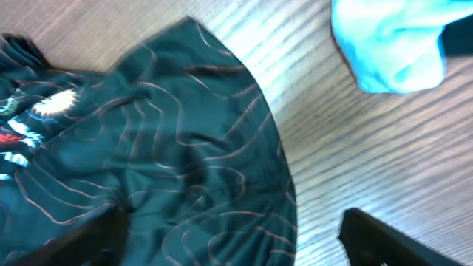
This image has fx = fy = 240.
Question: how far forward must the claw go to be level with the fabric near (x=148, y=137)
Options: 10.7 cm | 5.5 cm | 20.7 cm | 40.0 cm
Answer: 10.7 cm

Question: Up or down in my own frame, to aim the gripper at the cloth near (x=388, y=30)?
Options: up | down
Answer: up

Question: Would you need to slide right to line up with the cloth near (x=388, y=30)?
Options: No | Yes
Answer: Yes

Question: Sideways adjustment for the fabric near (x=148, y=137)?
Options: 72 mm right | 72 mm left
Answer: 72 mm left

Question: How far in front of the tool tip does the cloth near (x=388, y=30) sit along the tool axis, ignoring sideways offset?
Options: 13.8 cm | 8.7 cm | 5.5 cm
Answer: 8.7 cm

